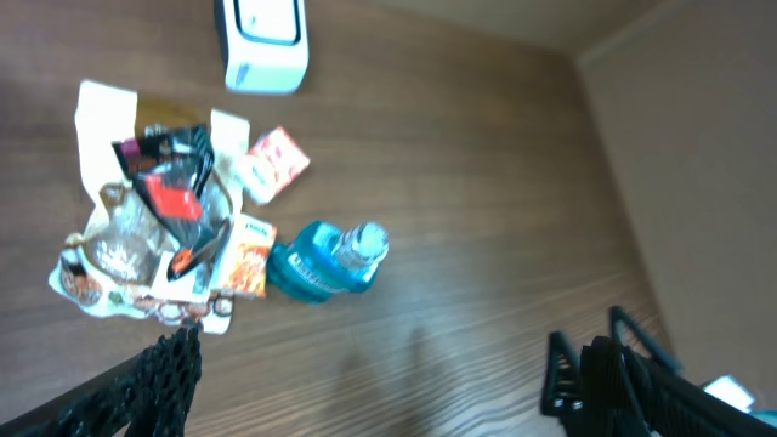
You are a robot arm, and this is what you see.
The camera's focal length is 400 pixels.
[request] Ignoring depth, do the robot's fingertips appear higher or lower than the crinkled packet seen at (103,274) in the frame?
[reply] lower
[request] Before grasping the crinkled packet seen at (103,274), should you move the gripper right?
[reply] no
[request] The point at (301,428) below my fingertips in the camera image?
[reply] yes
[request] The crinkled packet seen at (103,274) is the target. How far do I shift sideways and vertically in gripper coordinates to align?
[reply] left: 23 centimetres, down: 11 centimetres
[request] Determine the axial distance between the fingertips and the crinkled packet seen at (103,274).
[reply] approximately 20 centimetres
